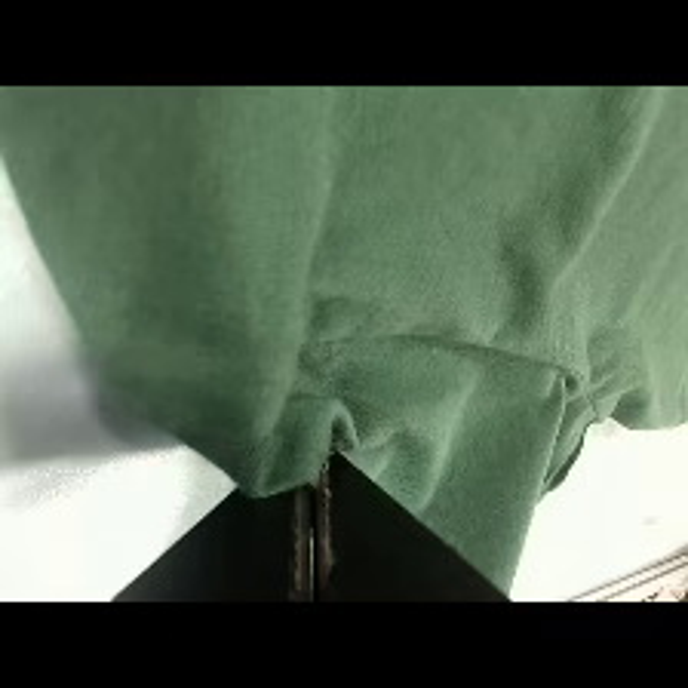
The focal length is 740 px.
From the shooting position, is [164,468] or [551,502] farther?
[551,502]

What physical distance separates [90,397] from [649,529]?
40.8cm

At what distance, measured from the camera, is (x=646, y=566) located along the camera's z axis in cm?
50.2

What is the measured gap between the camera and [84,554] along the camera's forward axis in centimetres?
16.3

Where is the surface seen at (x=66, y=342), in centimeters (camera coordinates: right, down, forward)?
(-4.5, -0.2, 13.0)

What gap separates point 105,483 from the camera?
15.5 cm

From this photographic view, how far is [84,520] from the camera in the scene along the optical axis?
0.157 meters

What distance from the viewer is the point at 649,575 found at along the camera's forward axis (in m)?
0.523

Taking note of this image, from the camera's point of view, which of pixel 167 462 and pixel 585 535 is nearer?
pixel 167 462

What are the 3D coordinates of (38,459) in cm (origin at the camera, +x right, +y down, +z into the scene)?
(-5.3, 2.0, 14.0)

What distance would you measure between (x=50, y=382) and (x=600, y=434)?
24.6cm

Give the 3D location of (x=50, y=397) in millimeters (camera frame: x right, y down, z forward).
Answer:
(-49, 8, 134)

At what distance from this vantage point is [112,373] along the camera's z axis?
13.7 centimetres

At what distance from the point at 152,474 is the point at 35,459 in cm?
2.9

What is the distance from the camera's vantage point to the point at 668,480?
41.3 cm

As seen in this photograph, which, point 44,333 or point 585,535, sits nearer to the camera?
point 44,333

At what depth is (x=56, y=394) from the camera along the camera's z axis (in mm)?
135

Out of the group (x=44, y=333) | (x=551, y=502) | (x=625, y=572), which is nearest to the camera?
(x=44, y=333)

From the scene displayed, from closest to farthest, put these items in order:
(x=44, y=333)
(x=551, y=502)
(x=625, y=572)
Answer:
(x=44, y=333)
(x=551, y=502)
(x=625, y=572)

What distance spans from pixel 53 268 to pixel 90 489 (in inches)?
2.10

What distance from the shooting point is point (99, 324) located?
0.421 ft
